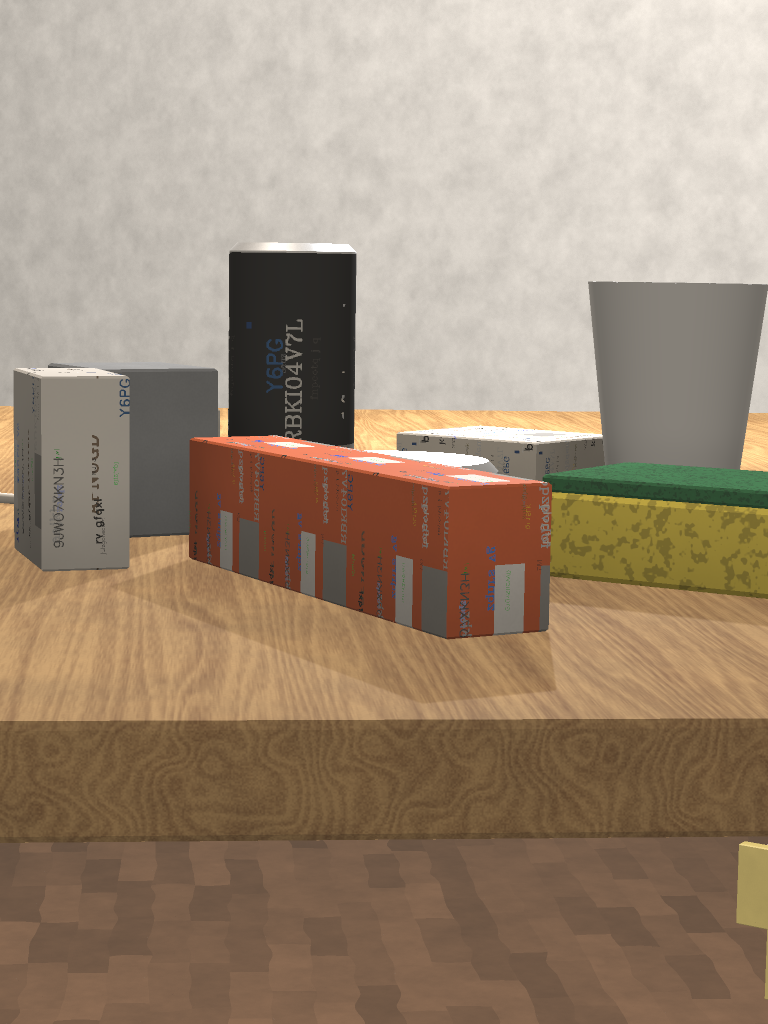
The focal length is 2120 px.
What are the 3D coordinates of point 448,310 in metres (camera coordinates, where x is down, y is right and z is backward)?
(-0.365, 0.117, -3.834)

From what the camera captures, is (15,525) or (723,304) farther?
(723,304)

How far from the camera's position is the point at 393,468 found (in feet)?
2.230

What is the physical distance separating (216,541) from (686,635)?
20.2 cm

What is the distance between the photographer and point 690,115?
11.593 ft

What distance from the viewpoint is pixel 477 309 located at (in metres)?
3.799

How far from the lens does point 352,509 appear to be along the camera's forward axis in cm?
67.8

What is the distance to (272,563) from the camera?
732mm

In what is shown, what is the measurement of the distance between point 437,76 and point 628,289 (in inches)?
115.48

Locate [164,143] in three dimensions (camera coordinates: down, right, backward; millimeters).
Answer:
(-726, -433, -4171)

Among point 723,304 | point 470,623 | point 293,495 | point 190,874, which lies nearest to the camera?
point 470,623

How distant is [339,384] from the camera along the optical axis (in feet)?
3.568

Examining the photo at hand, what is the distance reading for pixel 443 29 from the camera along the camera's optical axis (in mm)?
3789

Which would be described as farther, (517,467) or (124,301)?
(124,301)

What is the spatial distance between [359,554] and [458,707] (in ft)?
0.491

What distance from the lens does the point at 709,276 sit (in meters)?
3.539

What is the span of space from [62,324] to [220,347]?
16.42 inches

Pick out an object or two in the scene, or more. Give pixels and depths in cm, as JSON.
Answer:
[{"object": "can", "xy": [292, 341], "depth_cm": 107.3}, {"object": "box", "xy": [376, 532], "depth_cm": 66.5}]
